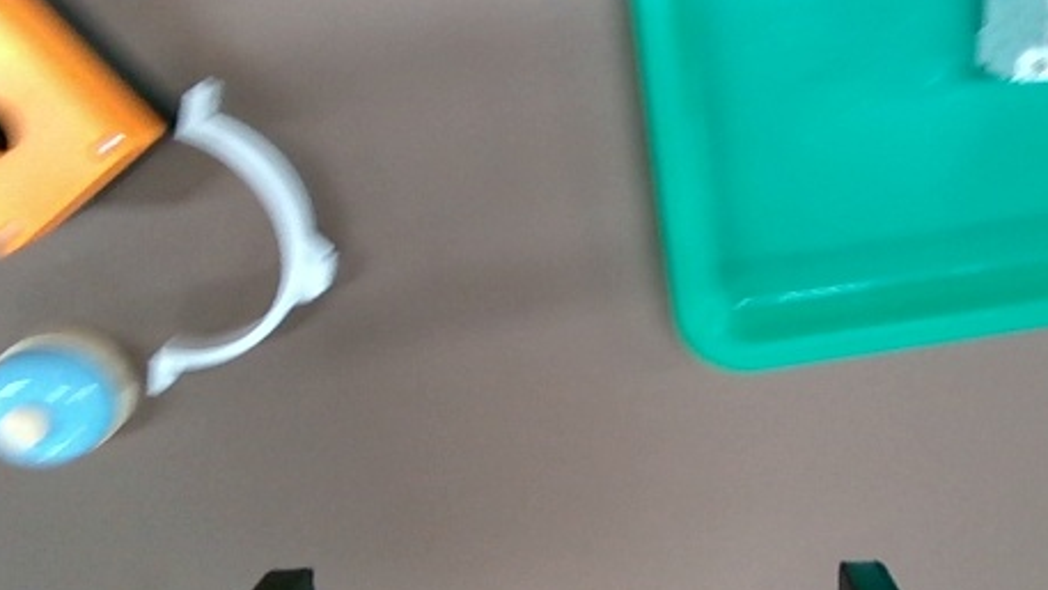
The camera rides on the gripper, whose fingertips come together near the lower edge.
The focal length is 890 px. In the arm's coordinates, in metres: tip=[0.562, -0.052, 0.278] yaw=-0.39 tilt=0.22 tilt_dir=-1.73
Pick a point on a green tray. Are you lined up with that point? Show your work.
Green tray: at (929, 322)
Spot straight below the gripper: (577, 194)
Error right in the image ≈ 0.173 m
Error up in the image ≈ -0.066 m
Image right, in the arm's axes = (cos(yaw), sin(yaw)) = (cos(-0.39), sin(-0.39)) = (0.925, -0.380)
Image up, in the arm's axes = (-sin(yaw), cos(yaw)) = (0.380, 0.925)
Move = error right * image right + error up * image up = 0.173 * (0.925, -0.380) + (-0.066) * (0.380, 0.925) = (0.135, -0.127) m
New position = tip + move = (0.562, -0.052) + (0.135, -0.127) = (0.697, -0.179) m
Length of the move = sqrt(0.135^2 + (-0.127)^2) = 0.185 m
Lined up (within 0.02 m)? 0.185 >= 0.02, so no
